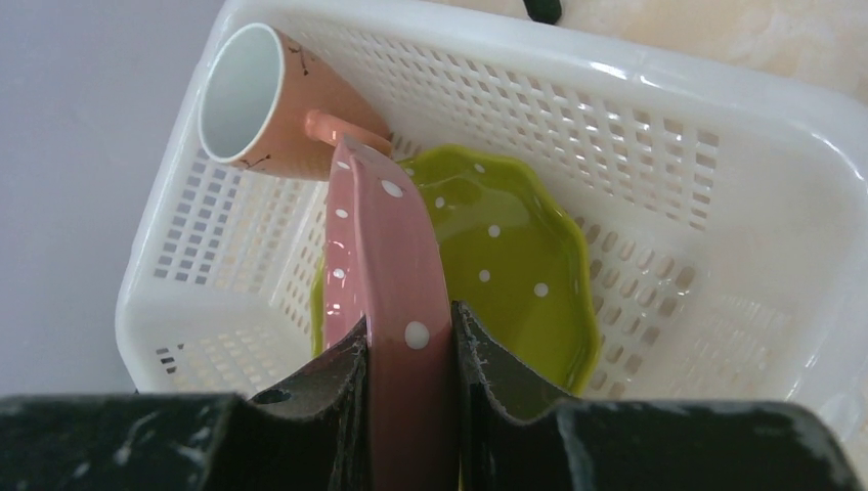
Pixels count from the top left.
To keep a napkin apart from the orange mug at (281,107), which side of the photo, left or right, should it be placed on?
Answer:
Right.
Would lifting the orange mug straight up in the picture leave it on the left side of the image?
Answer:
Yes.
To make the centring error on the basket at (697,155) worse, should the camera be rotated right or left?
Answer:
Left.
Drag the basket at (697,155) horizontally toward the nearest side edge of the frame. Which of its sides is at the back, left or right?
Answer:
Left.
